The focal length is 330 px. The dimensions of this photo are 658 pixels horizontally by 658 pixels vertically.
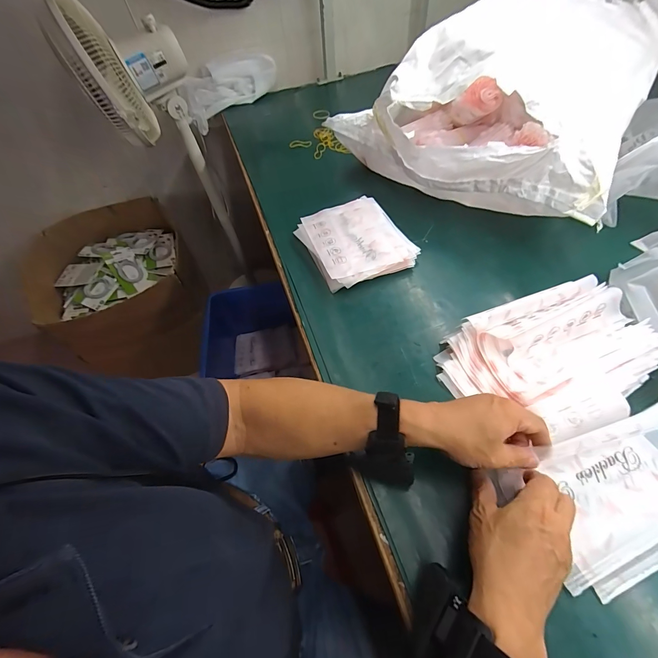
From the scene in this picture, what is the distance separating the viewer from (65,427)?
219 millimetres

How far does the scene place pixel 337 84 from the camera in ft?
3.673

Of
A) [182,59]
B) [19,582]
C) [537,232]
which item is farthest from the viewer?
[182,59]

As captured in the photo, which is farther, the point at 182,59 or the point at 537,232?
the point at 182,59

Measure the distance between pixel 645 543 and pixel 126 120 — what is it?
114.1 cm

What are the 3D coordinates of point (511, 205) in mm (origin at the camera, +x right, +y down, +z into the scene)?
(311, -211, 566)

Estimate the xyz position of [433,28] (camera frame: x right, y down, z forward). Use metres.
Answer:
(0.205, -0.587, 0.648)

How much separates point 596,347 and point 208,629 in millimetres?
520

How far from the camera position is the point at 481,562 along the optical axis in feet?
0.928

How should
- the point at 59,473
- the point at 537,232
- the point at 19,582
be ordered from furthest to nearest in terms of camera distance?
1. the point at 537,232
2. the point at 59,473
3. the point at 19,582

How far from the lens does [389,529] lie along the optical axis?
0.363 meters

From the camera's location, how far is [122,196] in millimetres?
1206

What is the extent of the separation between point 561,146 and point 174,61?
91.6 cm

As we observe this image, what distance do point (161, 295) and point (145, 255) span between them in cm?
32.3

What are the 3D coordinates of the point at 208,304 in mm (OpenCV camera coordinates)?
(-391, -80, 1073)

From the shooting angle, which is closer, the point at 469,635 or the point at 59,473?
the point at 59,473

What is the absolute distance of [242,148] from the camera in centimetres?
107.5

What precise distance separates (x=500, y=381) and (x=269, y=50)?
46.18 inches

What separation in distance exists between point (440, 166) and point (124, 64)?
75.0 cm

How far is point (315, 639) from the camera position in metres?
0.470

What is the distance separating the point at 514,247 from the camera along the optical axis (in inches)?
24.42

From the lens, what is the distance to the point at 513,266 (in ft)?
2.023

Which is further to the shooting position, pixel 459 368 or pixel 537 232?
pixel 537 232
